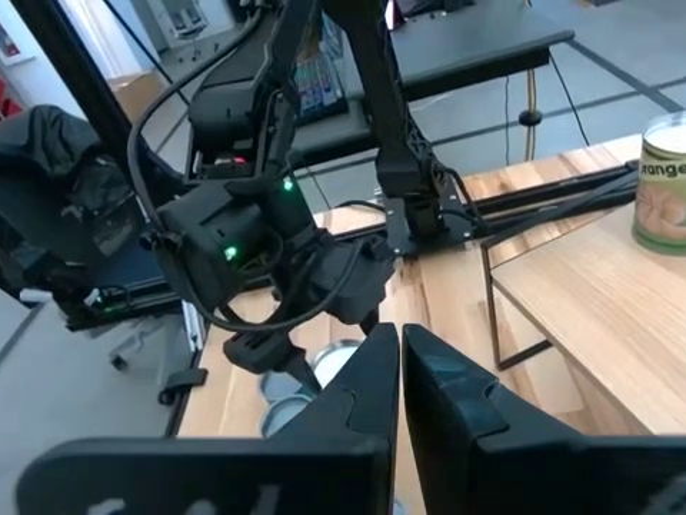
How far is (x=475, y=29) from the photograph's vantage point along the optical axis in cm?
102.4

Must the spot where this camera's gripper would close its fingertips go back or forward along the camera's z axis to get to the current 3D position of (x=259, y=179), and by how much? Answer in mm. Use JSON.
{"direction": "forward", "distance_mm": 230}

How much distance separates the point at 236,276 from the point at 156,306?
51.0 centimetres

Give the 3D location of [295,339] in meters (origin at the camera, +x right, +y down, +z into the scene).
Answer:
(-0.066, 0.115, 0.647)

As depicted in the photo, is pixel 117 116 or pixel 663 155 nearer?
pixel 663 155

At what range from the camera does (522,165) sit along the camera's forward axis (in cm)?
81.4

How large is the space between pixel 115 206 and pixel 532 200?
1.616m

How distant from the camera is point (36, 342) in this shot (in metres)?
2.255

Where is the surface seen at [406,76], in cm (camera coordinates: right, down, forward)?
(12.8, -36.2, 92.3)

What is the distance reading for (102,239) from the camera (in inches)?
72.35

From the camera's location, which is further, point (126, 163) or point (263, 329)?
point (126, 163)

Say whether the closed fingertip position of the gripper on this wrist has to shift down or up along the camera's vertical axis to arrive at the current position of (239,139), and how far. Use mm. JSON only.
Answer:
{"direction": "up", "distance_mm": 106}

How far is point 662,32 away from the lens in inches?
119.66

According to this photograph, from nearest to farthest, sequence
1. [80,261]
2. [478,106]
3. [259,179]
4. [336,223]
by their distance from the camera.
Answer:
[259,179] → [336,223] → [80,261] → [478,106]

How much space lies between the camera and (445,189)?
0.744 m

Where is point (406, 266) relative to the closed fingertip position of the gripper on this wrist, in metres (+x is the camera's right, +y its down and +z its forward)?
(0.083, -0.005, 0.591)

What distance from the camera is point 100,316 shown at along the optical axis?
802 mm

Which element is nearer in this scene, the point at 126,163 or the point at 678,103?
the point at 126,163

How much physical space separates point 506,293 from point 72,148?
1675 mm

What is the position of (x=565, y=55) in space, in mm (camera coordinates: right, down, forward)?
(1549, -1407, 3152)

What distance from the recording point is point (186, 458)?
0.035 meters

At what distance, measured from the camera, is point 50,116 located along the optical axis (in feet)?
5.351

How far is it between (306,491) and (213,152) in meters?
0.346

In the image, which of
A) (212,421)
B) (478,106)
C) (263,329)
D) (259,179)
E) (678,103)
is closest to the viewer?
(259,179)

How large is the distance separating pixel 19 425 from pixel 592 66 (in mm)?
3611

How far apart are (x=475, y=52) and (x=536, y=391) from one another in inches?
27.82

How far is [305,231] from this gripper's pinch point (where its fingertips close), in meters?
0.283
